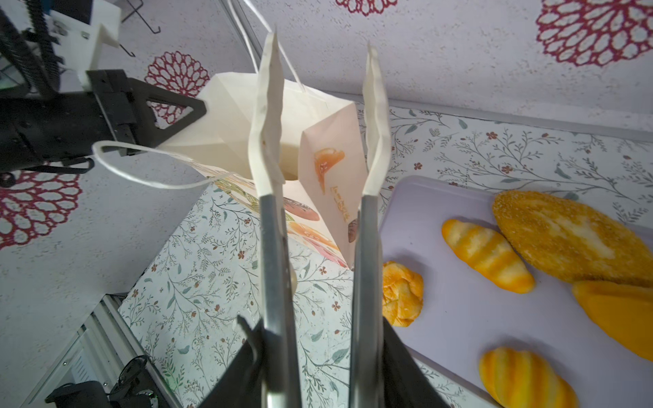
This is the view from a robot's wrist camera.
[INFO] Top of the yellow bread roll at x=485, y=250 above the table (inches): 1.6
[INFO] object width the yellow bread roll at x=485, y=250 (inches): 2.3
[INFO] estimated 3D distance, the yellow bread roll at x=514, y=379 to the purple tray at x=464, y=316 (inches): 3.2
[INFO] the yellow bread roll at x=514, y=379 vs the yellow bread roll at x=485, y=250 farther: yellow bread roll at x=485, y=250
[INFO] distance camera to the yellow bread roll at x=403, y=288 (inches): 12.8
